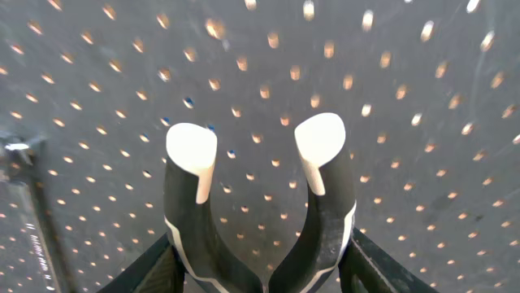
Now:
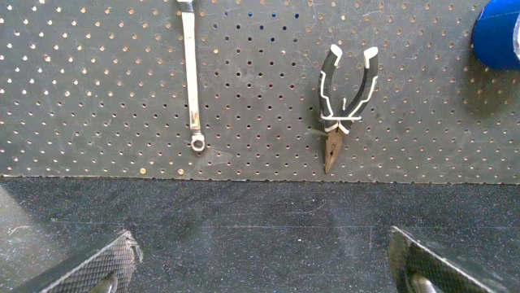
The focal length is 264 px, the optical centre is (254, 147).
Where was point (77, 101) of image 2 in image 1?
out of view
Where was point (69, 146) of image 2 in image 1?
out of view
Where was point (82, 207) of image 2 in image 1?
out of view
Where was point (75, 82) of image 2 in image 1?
out of view
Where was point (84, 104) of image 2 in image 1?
out of view
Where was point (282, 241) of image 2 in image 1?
out of view
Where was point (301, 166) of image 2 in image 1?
out of view
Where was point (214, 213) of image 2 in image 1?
out of view
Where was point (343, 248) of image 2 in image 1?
out of view
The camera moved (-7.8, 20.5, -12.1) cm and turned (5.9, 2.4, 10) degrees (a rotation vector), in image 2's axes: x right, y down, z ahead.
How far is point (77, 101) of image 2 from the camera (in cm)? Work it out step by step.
Same point in image 1: out of view, so can't triangulate
Estimated depth ≈ 32.8 cm
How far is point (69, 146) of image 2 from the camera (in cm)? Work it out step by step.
Same point in image 1: out of view, so can't triangulate
Estimated depth ≈ 35.3 cm
